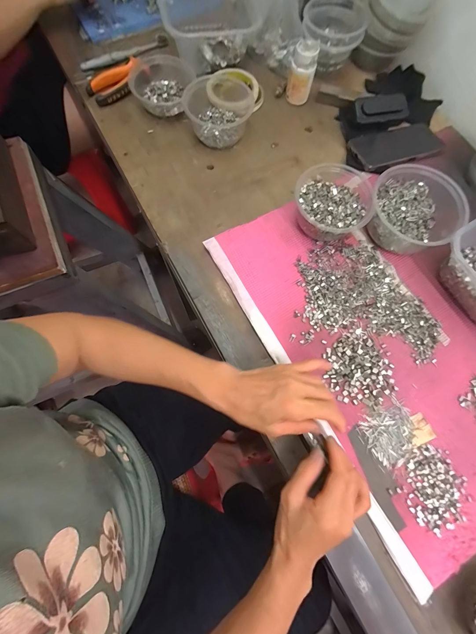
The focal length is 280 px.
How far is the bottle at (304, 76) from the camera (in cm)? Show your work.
Edges: (309, 37), (296, 106)
Physical span: about 12.6 cm
Apparent span = sqrt((309 - 296)^2 + (106 - 37)^2) = 70 px
Distance from the camera = focal length * physical span / apparent span = 280 * 12.6 / 70 = 50.4 cm
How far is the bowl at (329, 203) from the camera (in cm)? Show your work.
Edges: (295, 202), (372, 202)
Physical span: about 11.8 cm
Apparent span = 372 - 295 = 77 px
Distance from the camera = focal length * physical span / apparent span = 280 * 11.8 / 77 = 42.9 cm
